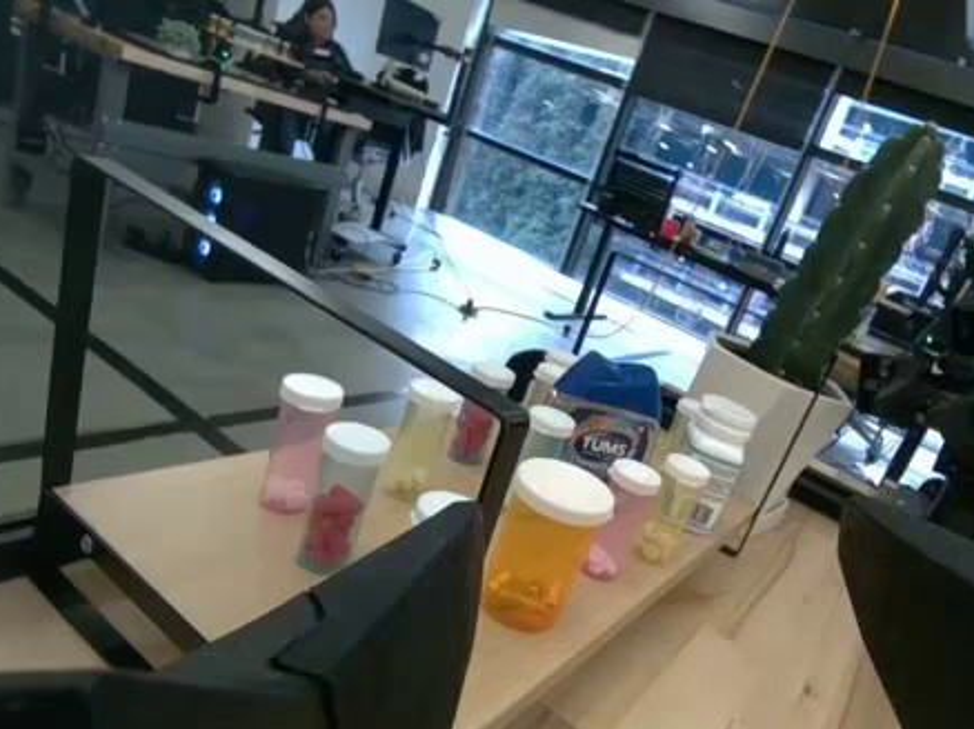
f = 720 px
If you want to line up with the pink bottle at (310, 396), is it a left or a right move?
Left
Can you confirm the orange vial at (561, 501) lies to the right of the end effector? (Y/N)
N
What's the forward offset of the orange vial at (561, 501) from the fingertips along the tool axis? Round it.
17 cm
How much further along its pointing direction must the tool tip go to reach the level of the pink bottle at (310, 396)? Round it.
20 cm
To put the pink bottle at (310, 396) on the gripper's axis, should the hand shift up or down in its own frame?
Down
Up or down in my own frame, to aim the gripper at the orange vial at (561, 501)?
Down
